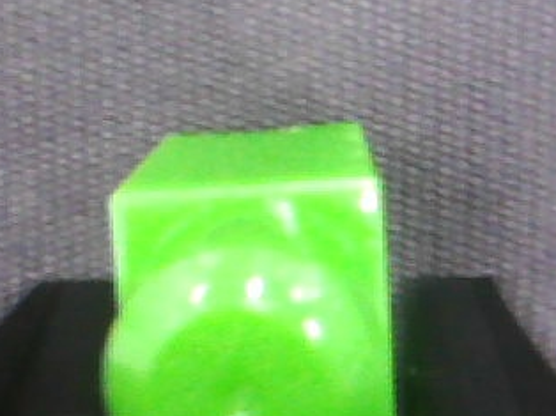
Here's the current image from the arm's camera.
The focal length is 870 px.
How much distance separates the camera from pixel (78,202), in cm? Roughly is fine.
Around 12 cm

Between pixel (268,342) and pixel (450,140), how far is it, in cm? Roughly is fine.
Around 5 cm

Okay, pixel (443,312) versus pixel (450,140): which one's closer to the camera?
Pixel (443,312)

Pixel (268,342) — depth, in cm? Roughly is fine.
Around 8 cm

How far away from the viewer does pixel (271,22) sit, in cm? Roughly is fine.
Around 12 cm

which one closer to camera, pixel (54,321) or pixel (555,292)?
Pixel (54,321)

